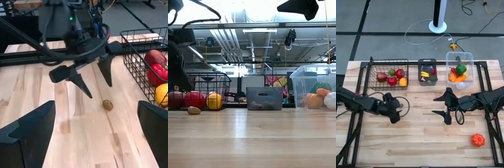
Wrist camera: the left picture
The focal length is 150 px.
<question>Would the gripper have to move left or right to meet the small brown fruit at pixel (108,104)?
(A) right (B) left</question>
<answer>A</answer>
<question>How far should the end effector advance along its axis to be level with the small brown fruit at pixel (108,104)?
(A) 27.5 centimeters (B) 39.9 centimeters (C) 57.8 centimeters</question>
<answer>A</answer>
